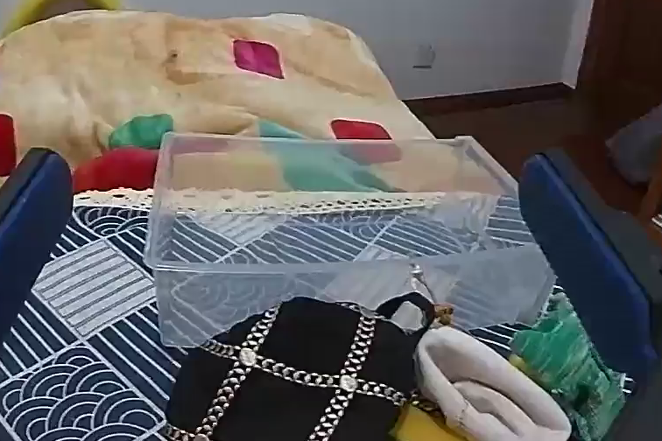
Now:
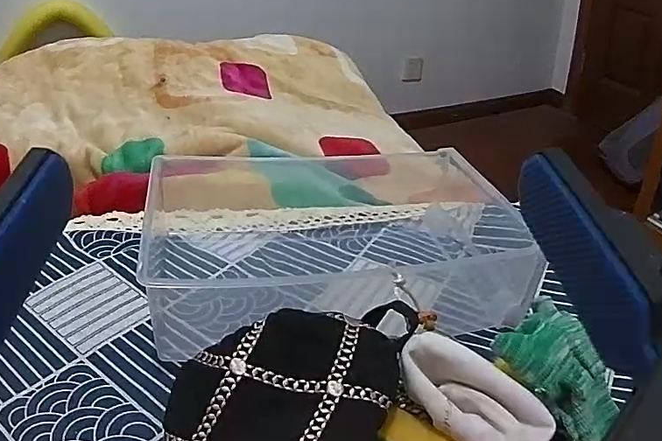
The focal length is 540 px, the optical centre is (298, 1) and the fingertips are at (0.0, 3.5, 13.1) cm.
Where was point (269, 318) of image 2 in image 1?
[281, 307]
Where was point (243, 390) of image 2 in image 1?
[252, 382]
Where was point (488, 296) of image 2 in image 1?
[502, 291]
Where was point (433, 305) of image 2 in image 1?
[448, 299]
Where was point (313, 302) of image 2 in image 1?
[326, 290]
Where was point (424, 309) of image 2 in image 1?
[440, 302]
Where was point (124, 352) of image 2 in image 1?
[126, 335]
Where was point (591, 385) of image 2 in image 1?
[607, 388]
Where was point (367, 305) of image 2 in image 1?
[381, 296]
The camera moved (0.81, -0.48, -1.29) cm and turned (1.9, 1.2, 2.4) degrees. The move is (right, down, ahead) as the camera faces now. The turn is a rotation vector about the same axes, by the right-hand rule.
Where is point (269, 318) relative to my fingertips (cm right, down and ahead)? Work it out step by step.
Same point in image 1: (281, 307)
Lens distortion: too large to triangulate
Estimated depth ≈ 23.7 cm
Right of the camera ≈ -1.5 cm
Down from the camera ≈ 16.0 cm
Offset = (right, down, depth) - fingertips = (-1.5, 16.0, 23.7) - (0.0, 3.5, 13.1) = (-1.5, 12.5, 10.6) cm
Between the fingers? no
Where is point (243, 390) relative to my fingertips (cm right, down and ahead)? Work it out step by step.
Same point in image 1: (252, 382)
Lens distortion: too large to triangulate
Estimated depth ≈ 20.0 cm
Right of the camera ≈ -2.5 cm
Down from the camera ≈ 17.9 cm
Offset = (right, down, depth) - fingertips = (-2.5, 17.9, 20.0) - (0.0, 3.5, 13.1) = (-2.5, 14.4, 6.9) cm
Between the fingers? no
